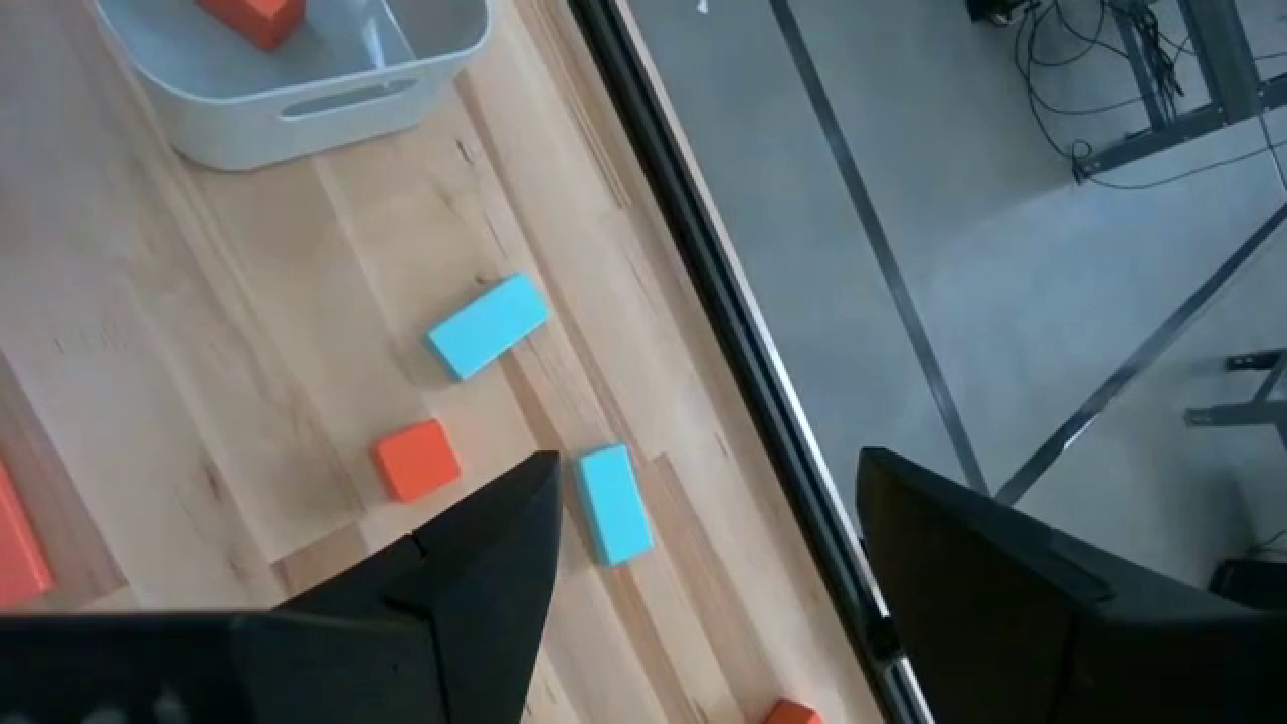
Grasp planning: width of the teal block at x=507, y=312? 3.0 cm
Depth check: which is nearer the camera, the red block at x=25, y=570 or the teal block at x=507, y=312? The red block
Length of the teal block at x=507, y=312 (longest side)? 6.4 cm
